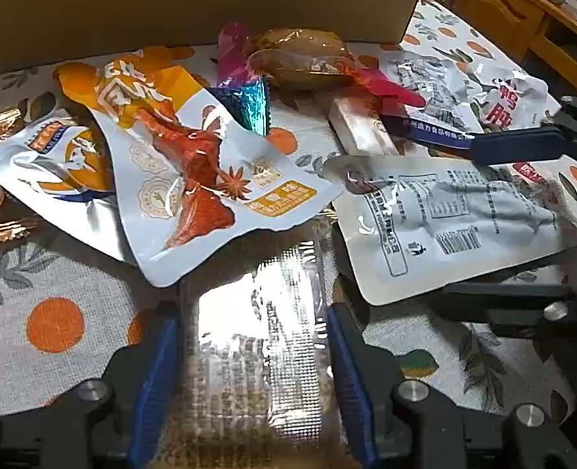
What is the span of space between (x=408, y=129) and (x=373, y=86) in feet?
0.114

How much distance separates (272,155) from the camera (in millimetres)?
149

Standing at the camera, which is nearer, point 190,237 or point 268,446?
point 268,446

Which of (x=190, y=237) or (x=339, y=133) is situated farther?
(x=339, y=133)

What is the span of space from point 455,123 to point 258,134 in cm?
13.2

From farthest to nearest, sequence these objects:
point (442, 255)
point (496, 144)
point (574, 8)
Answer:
1. point (574, 8)
2. point (496, 144)
3. point (442, 255)

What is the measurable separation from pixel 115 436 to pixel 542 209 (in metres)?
0.205

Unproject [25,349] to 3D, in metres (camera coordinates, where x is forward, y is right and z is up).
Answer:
(0.106, -0.083, -0.038)

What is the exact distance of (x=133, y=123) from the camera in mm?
147

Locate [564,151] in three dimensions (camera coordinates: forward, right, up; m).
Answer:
(0.172, 0.146, 0.040)

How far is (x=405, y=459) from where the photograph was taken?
0.217 ft

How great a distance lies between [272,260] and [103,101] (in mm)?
102

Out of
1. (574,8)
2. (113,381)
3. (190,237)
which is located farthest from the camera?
(574,8)

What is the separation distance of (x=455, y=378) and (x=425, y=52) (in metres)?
0.265

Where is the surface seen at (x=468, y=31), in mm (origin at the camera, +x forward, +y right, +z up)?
(360, 197, 211)

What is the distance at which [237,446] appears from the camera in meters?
0.091

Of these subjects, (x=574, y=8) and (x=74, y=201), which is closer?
(x=74, y=201)

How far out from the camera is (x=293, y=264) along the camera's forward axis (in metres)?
0.124

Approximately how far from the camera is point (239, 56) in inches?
7.78

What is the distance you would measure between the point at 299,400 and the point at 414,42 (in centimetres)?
31.1

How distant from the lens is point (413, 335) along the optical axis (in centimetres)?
14.2

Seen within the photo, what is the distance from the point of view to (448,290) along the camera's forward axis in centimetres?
13.9

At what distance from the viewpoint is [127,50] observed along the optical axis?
21.0 centimetres
